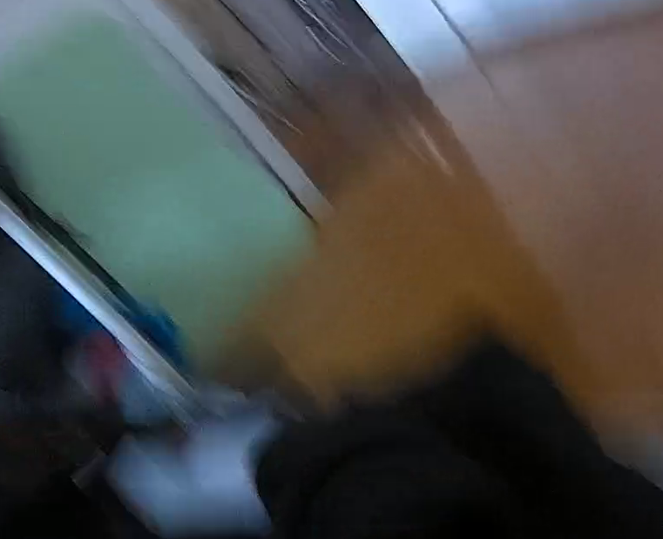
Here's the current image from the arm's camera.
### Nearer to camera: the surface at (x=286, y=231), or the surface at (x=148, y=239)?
Between the surface at (x=286, y=231) and the surface at (x=148, y=239), the one closer to the camera is the surface at (x=148, y=239).

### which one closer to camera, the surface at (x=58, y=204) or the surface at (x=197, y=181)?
Of the surface at (x=58, y=204) and the surface at (x=197, y=181), the lower depth value goes to the surface at (x=58, y=204).

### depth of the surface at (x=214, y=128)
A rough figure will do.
From where the picture was taken, the surface at (x=214, y=128) is about 1.19m away.

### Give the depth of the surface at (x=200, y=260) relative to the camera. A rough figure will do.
Looking through the camera, the surface at (x=200, y=260) is about 1.07m away.

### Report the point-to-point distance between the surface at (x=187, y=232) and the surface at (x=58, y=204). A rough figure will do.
The distance from the surface at (x=187, y=232) to the surface at (x=58, y=204) is 0.22m.

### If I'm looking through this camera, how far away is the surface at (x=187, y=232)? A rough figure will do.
The surface at (x=187, y=232) has a depth from the camera of 1.07m.

